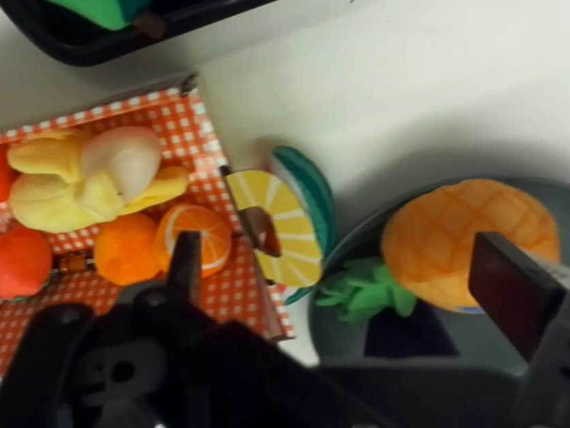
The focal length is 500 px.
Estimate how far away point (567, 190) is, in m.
0.315
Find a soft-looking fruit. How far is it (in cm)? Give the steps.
Location: (427, 246)
Opposite edges: (401, 284), (535, 199)
Apparent span = sqrt((535 - 401)^2 + (284 - 199)^2) = 159 px
Real span: about 9.1 cm
Depth = focal length * real span / apparent span = 500 * 9.1 / 159 = 28.6 cm
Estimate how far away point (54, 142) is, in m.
0.333
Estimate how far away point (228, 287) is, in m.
0.364
